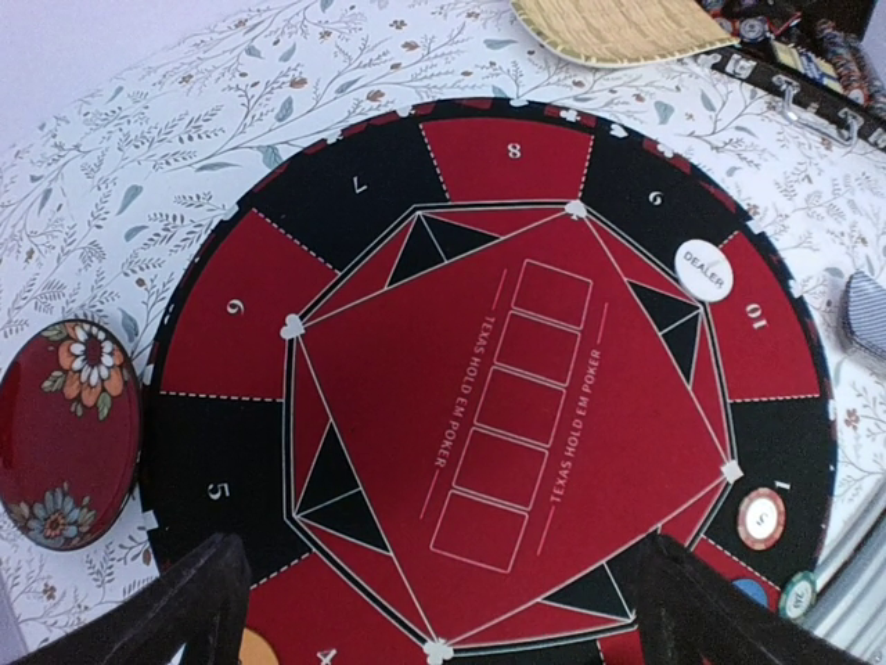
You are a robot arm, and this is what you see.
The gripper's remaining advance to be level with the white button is 22.0 cm.
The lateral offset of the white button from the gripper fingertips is 18.3 cm right.
